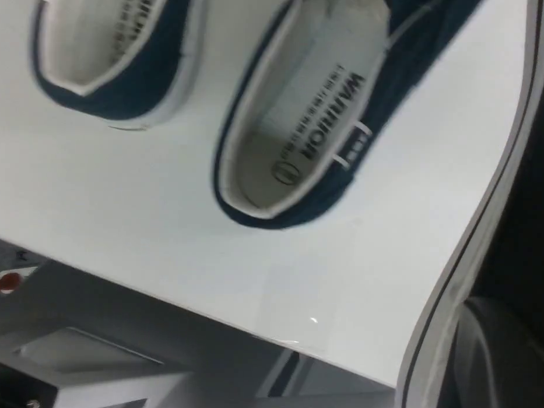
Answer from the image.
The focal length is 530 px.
Operator: Range to the surface at [513, 52]? (in mm)
Robot: 287 millimeters
Operator: Range to the surface at [307, 23]? (in mm)
Robot: 273 millimeters
Operator: Range to the surface at [94, 270]? (in mm)
Robot: 334 millimeters
Operator: Range to the surface at [273, 123]? (in mm)
Robot: 289 millimeters
Operator: Range to the surface at [264, 123]? (in mm)
Robot: 289 millimeters
Operator: Range to the surface at [267, 279]? (in mm)
Robot: 316 millimeters
